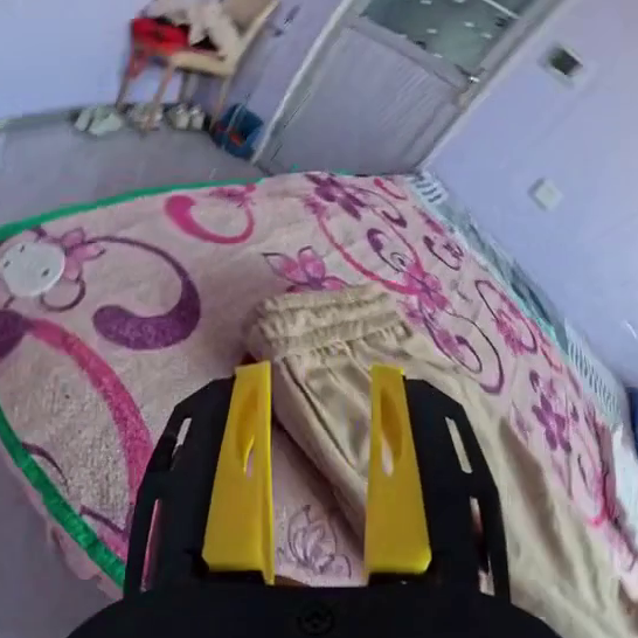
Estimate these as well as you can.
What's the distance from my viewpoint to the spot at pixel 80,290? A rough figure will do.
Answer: approximately 29 centimetres
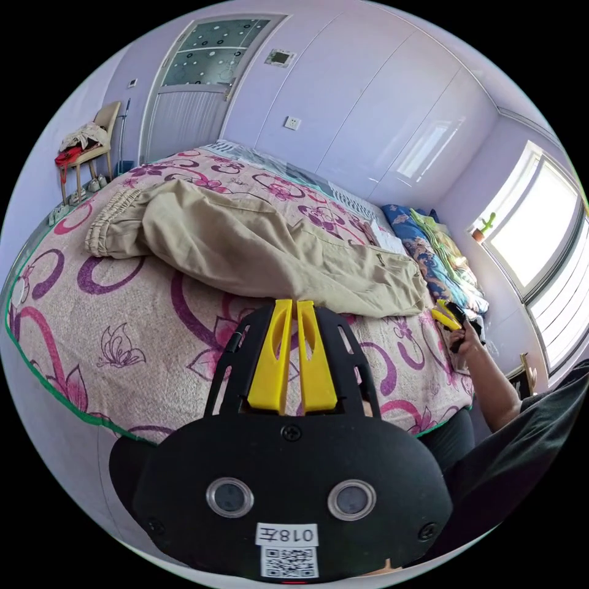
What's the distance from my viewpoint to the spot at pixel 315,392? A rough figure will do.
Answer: approximately 7 centimetres
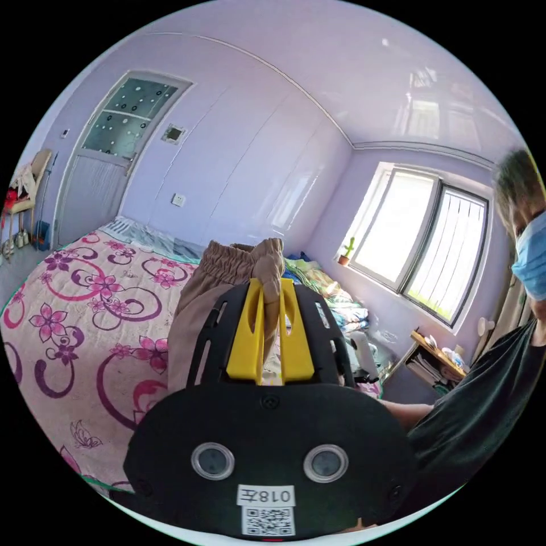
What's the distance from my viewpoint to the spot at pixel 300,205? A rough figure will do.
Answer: approximately 215 centimetres
